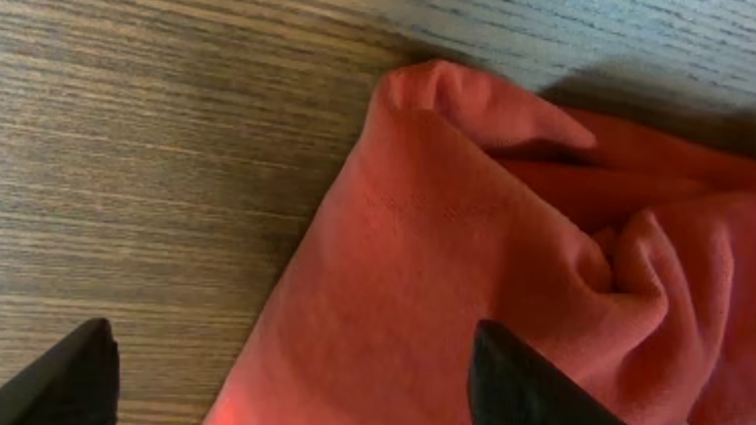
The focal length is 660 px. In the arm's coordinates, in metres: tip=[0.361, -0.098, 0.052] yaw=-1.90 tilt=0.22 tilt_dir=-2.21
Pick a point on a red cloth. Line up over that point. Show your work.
Red cloth: pixel (728, 298)
Spot straight below the gripper: (235, 128)
Offset right in the image: about 0.100 m
Offset up in the image: about -0.026 m
Image right, in the arm's axes = (cos(yaw), sin(yaw)) = (cos(-1.90), sin(-1.90)) = (-0.323, -0.946)
Image up, in the arm's axes = (-sin(yaw), cos(yaw)) = (0.946, -0.323)
Move = offset right * image right + offset up * image up = 0.100 * (-0.323, -0.946) + (-0.026) * (0.946, -0.323) = (-0.057, -0.086) m
New position = tip + move = (0.361, -0.098) + (-0.057, -0.086) = (0.304, -0.184) m
Distance to move = sqrt((-0.057)^2 + (-0.086)^2) = 0.103 m
Lined up before the move (within 0.02 m)? 0.103 >= 0.02, so no
